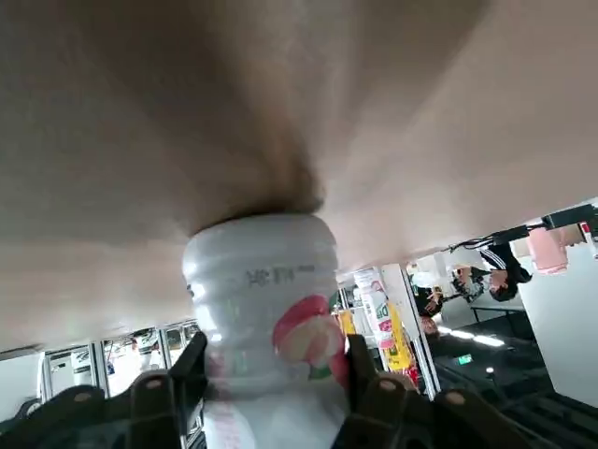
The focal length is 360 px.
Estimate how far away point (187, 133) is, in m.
0.067
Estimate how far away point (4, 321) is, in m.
0.246
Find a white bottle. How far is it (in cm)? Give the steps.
Pixel: (258, 273)
Endpoints: (209, 340), (338, 327)
Apparent size = √((338 - 209)² + (340 - 327)²) = 130 px
Real size ≈ 4.3 cm
Distance = focal length × real size / apparent size = 360 × 4.3 / 130 = 11.9 cm
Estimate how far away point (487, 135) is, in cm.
10.9
